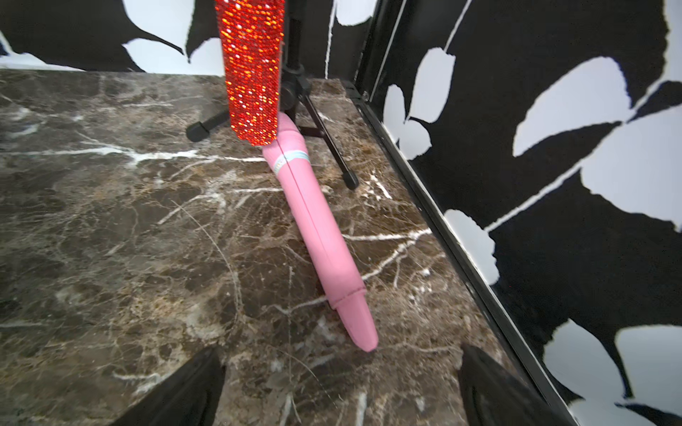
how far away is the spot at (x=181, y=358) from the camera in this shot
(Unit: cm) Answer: ~16.3cm
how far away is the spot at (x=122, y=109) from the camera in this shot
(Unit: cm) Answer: ~26.7cm
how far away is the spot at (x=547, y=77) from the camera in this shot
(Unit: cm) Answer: ~22.5cm
